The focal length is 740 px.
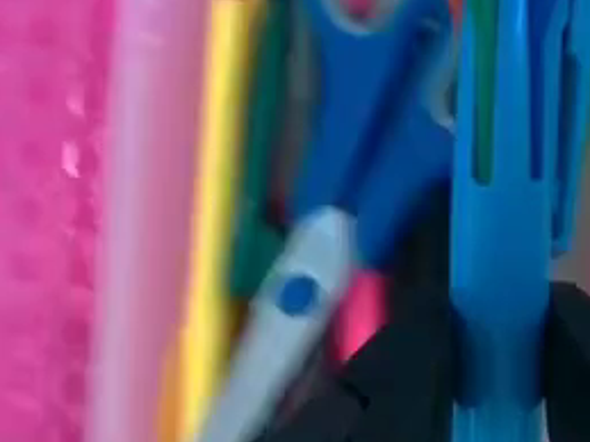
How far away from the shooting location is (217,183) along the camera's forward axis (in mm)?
190

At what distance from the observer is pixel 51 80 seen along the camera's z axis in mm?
227

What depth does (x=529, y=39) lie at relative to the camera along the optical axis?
83 millimetres

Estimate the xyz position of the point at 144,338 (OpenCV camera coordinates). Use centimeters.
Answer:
(-3.7, 3.0, 20.2)

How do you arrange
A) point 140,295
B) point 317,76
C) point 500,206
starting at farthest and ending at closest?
point 140,295
point 317,76
point 500,206

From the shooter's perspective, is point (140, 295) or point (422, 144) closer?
point (422, 144)

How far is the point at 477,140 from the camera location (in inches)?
3.40

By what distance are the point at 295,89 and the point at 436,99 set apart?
4.1cm

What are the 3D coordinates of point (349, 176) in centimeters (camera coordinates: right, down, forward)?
(1.3, -1.0, 17.1)

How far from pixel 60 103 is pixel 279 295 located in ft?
0.31

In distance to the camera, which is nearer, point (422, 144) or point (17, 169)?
point (422, 144)

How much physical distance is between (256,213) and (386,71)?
0.05 meters

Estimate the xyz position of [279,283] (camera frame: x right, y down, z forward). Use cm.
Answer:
(-0.3, 1.5, 17.8)

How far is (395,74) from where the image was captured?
0.541ft

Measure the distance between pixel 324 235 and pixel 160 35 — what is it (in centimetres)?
6.4

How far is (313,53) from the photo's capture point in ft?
0.59

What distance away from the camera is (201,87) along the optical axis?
0.649ft

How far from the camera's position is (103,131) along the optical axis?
0.723 feet

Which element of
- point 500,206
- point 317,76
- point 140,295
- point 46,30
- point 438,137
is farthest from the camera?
point 46,30

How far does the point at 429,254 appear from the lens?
0.17 metres

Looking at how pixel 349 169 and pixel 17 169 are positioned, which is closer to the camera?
pixel 349 169

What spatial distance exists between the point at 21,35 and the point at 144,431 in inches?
4.67
